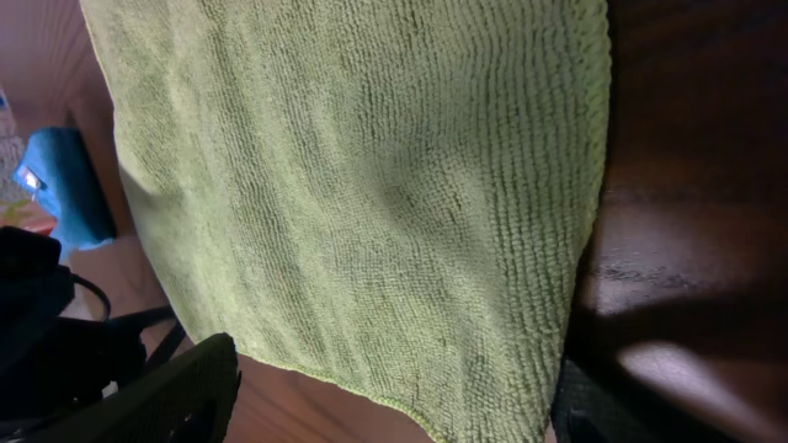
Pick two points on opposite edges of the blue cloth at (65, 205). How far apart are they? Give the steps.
Physical span: about 11.7 cm
Edge pixels: (36, 131), (82, 249)
Span in the image = sqrt((82 - 36)^2 + (249 - 131)^2) = 127 px
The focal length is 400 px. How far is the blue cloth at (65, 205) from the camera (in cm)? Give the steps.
Distance = focal length * physical span / span in the image = 400 * 11.7 / 127 = 36.9 cm
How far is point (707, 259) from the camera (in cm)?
6.7
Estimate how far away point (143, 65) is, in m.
0.206
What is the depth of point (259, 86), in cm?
14.0
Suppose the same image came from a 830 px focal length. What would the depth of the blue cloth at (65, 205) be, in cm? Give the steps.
Distance = focal length * physical span / span in the image = 830 * 11.7 / 127 = 76.5 cm
